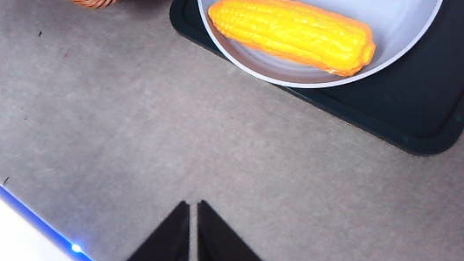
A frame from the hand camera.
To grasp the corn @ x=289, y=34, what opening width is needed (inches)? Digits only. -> 1.8
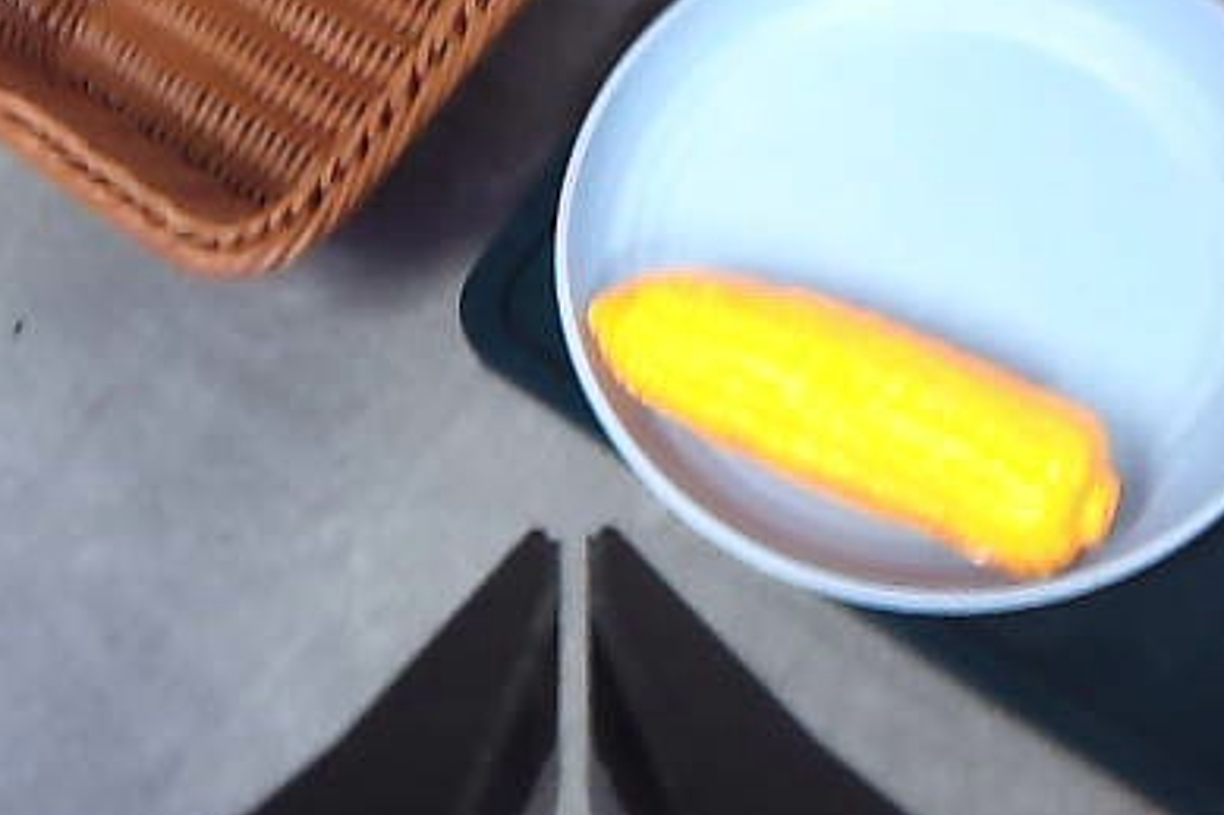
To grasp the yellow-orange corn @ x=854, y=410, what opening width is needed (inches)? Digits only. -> 1.8
